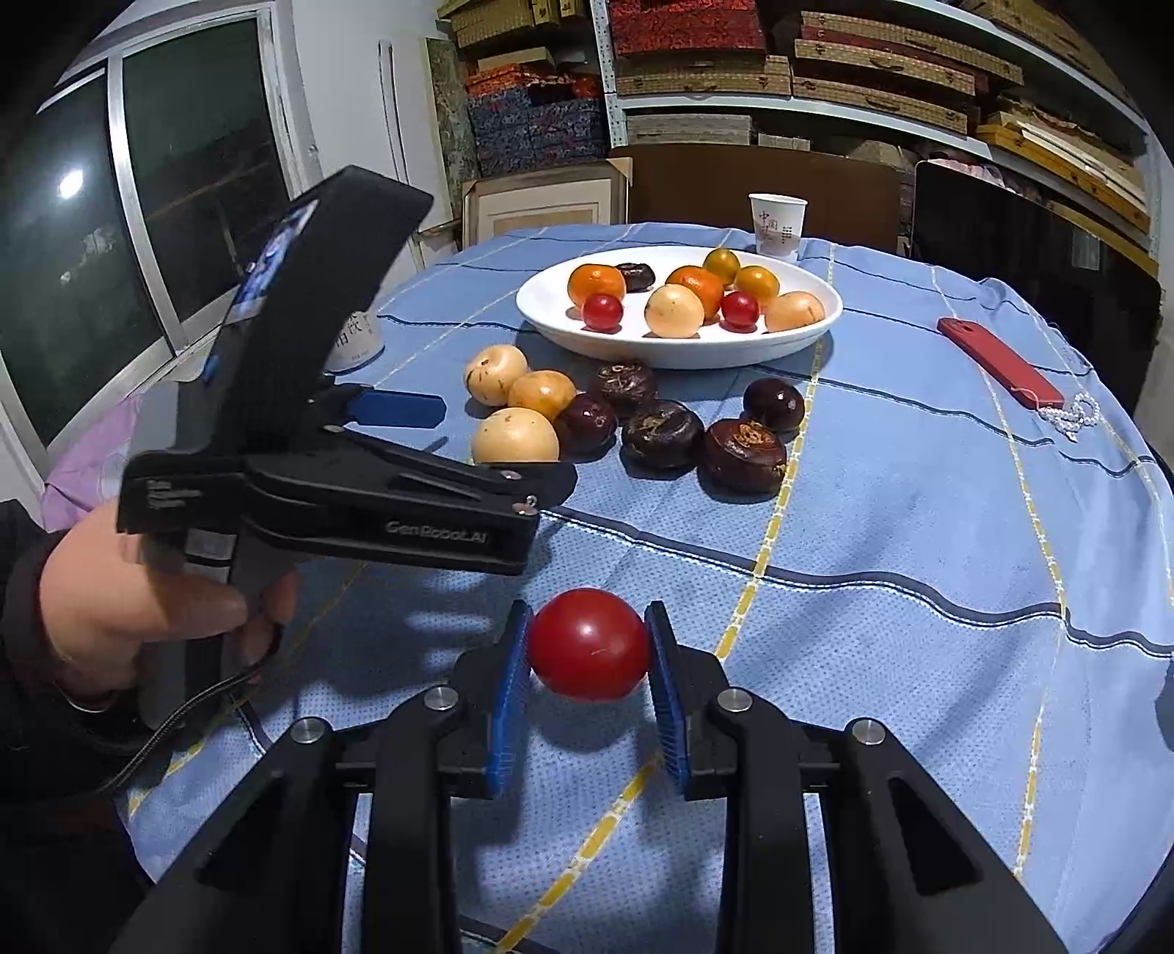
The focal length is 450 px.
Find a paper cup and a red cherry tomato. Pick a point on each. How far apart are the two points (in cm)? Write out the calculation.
Paper cup: pixel (776, 213), depth: about 42.0 cm
Red cherry tomato: pixel (588, 641), depth: about 10.4 cm
Difference in the image plane: about 43.1 cm
Depth difference = 42.0 - 10.4 = 31.6 cm
Total distance = sqrt(difference in the image plane^2 + depth difference^2) = sqrt(43.1^2 + 31.6^2) = 53.4 cm
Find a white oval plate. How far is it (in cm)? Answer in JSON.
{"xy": [772, 346], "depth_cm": 23.9}
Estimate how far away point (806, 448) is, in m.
0.220
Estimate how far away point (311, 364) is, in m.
0.096
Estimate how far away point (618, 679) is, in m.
0.103
